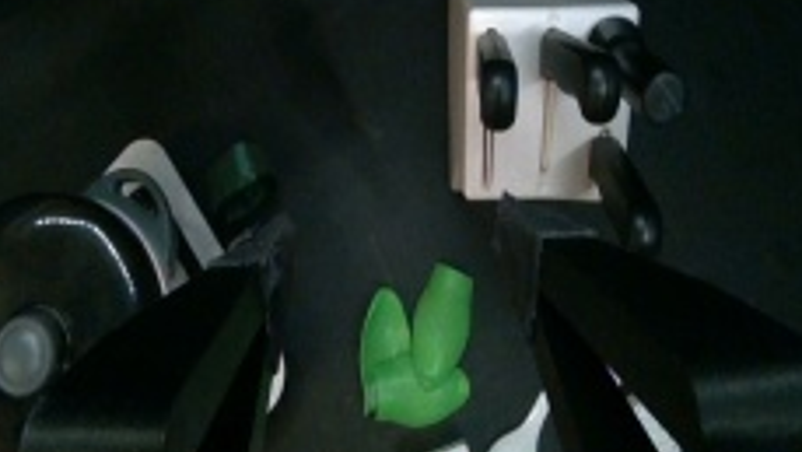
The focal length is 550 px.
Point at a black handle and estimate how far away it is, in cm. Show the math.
Location: (579, 71)
Endpoints: (564, 90), (601, 53)
Apparent size = sqrt((601 - 564)^2 + (90 - 53)^2) = 52 px
Physical size: about 1.8 cm
Distance from the camera = focal length * physical size / apparent size = 550 * 1.8 / 52 = 19.0 cm
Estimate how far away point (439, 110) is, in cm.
36.7
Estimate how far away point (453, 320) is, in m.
0.329
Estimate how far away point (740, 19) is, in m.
0.356
